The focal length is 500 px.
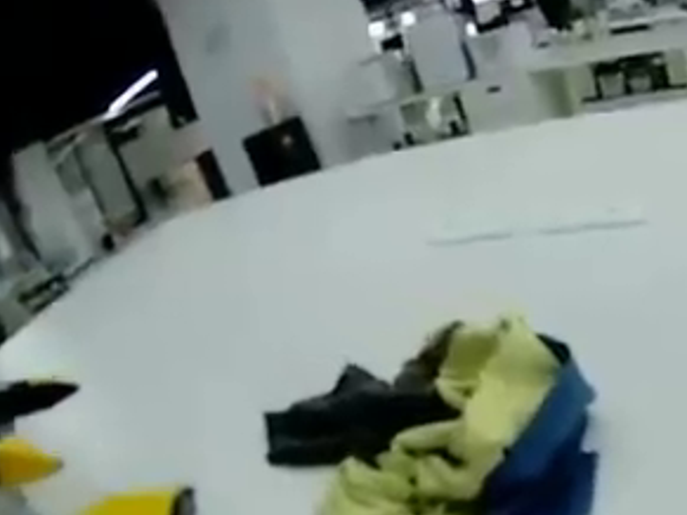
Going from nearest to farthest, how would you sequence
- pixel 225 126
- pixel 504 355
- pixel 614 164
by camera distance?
pixel 504 355 → pixel 614 164 → pixel 225 126

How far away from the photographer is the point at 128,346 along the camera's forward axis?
33.20 inches

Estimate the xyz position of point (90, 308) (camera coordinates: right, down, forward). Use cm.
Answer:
(-72.0, 13.4, 127.0)

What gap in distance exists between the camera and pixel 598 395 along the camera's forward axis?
30.8 centimetres

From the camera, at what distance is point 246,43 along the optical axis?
2.938 m

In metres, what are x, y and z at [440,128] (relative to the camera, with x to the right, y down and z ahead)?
(0.610, -0.841, 3.116)

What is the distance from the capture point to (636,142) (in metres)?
0.723

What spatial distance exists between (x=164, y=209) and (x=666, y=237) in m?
6.049

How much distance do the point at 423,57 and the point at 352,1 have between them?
122.0 centimetres

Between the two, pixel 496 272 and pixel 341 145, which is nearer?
pixel 496 272

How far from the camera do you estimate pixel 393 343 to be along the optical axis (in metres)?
0.493

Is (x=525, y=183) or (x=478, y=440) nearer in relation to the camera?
(x=478, y=440)

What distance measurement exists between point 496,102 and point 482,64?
23.4 cm

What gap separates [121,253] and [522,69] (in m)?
1.998

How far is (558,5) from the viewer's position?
4340 mm

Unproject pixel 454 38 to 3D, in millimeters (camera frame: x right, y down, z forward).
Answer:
(535, -1146, 2370)

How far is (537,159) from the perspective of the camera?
0.839m

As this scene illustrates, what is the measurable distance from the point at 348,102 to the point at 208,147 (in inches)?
45.66

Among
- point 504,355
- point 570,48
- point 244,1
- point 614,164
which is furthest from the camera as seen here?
point 244,1

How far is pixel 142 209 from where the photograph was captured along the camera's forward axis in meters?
6.052

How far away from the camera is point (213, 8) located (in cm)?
296.7

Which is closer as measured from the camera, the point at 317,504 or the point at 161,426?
the point at 317,504

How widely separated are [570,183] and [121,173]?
623.9 cm
